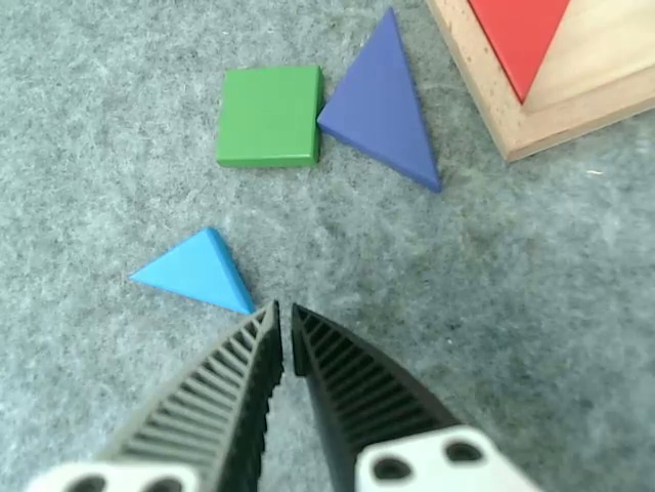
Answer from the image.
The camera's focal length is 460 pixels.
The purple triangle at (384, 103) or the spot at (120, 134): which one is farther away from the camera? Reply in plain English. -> From the camera's viewpoint, the farther of the purple triangle at (384, 103) and the spot at (120, 134) is the spot at (120, 134).
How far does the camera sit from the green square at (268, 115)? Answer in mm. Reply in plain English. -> The estimated depth of the green square at (268, 115) from the camera is 171 mm.
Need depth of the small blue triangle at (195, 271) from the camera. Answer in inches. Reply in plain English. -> The small blue triangle at (195, 271) has a depth from the camera of 6.5 in.
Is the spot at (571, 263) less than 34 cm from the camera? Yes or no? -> Yes
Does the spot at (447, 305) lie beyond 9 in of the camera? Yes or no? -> No
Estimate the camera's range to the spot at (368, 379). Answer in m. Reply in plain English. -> The estimated depth of the spot at (368, 379) from the camera is 0.098 m.
